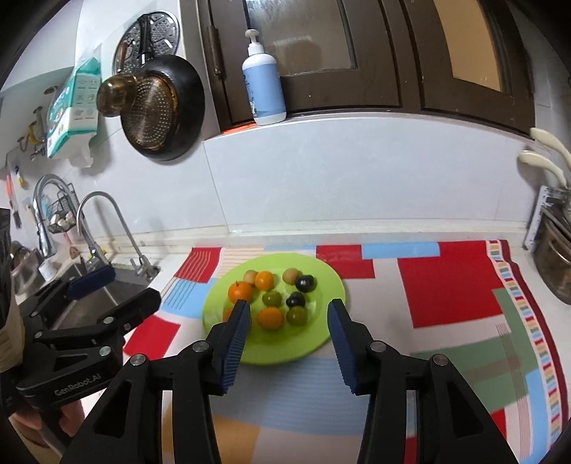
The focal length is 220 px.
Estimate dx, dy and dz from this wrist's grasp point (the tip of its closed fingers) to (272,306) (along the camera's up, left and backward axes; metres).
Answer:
(-0.051, 0.024, -0.183)

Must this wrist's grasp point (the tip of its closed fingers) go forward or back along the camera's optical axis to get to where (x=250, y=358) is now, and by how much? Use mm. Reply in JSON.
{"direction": "forward", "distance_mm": 114}

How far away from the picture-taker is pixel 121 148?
383 millimetres

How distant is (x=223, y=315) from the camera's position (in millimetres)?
309

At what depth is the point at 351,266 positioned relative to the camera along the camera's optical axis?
373 mm

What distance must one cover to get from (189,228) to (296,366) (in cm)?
39.4

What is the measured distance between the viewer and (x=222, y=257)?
1.468 ft

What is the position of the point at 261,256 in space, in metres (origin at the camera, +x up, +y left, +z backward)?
(-0.019, 0.051, -0.411)

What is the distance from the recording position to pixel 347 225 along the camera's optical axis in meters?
0.400

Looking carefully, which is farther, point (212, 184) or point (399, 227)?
point (212, 184)

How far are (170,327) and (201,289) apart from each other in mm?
100

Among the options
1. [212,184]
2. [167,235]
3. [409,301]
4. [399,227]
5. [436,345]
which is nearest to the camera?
[436,345]

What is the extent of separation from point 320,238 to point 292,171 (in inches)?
5.28

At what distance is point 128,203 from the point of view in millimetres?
479

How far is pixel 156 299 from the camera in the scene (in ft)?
0.416

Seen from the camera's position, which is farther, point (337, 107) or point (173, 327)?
point (337, 107)

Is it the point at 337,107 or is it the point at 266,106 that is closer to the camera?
the point at 266,106

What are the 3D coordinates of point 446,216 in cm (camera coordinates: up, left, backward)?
(5.6, -30.4, -34.2)

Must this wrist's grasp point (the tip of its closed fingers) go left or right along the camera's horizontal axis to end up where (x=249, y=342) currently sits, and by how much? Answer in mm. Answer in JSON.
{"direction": "left", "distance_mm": 54}

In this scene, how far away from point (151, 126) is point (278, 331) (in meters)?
0.415

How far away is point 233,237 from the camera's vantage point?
0.454 metres

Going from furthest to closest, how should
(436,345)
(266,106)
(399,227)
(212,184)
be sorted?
(212,184)
(399,227)
(266,106)
(436,345)

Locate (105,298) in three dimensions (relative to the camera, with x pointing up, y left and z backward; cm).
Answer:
(-14.5, 50.0, -43.3)

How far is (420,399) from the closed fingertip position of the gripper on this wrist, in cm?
9.0

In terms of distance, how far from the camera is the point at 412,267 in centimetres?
33.9

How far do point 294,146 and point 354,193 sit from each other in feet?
0.423

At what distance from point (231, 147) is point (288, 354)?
1.118ft
